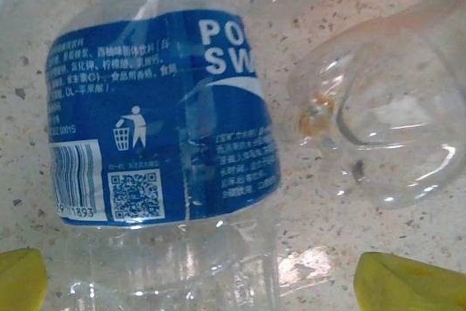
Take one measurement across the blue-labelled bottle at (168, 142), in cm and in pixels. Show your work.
Real size ≈ 5.7 cm
Endpoints: (51, 148), (273, 138)
Apparent size = √((273 - 51)² + (148 - 138)²) = 222 px
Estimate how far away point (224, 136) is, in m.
0.078
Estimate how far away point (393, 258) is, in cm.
8.2
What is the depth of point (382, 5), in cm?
15.6
